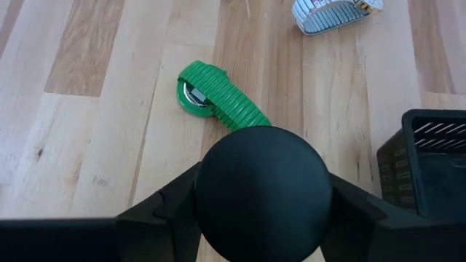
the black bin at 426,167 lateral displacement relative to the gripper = 0.13 m right.
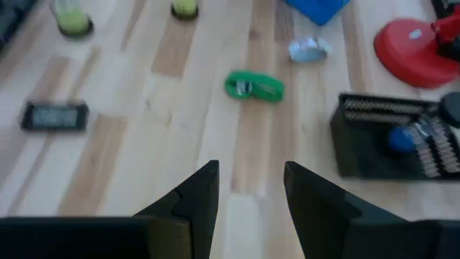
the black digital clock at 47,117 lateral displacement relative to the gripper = 0.22 m left.
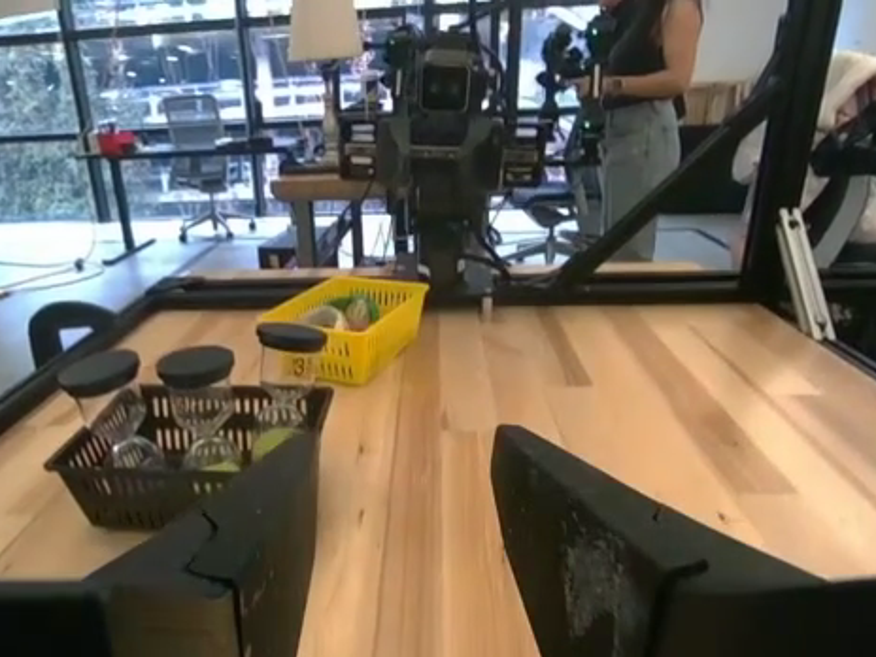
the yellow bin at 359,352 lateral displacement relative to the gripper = 0.01 m left.
